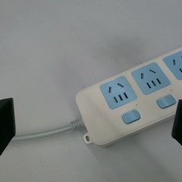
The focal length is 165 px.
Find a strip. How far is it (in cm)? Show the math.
Location: (155, 92)
Edges: (108, 78), (132, 133)
Size in pixels = √((132 − 108)² + (133 − 78)²) = 60 px
True size ≈ 7.0 cm
Depth = focal length × true size / size in pixels = 165 × 7.0 / 60 = 19.2 cm
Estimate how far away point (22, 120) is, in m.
0.237
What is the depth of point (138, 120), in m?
0.178
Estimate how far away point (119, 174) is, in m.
0.186
